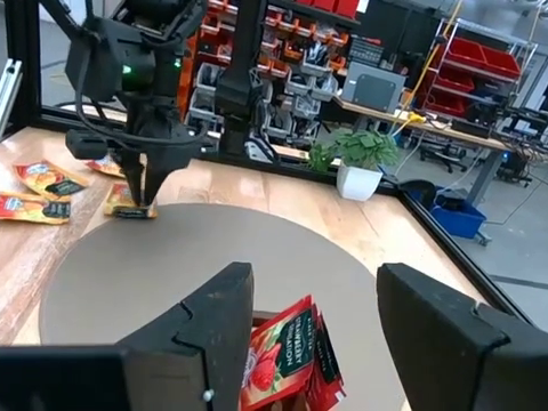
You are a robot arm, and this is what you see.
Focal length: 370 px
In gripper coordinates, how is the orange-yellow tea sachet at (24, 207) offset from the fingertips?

Left by 30.8 centimeters, down by 9.4 centimeters, forward by 30.1 centimeters

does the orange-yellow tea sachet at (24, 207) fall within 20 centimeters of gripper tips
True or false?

False

